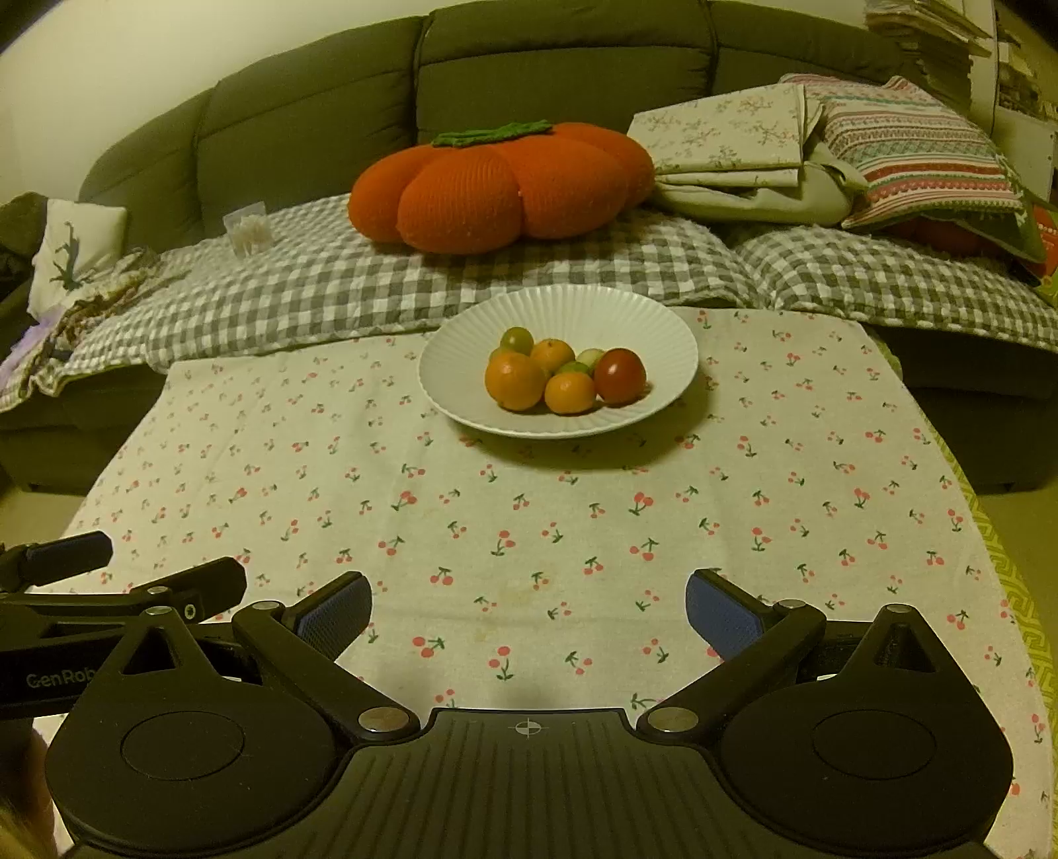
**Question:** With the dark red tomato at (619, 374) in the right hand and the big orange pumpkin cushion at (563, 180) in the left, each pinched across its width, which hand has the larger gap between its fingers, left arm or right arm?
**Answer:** Left arm

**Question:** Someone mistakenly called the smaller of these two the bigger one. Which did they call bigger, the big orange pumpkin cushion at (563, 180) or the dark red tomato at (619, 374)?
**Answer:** The dark red tomato

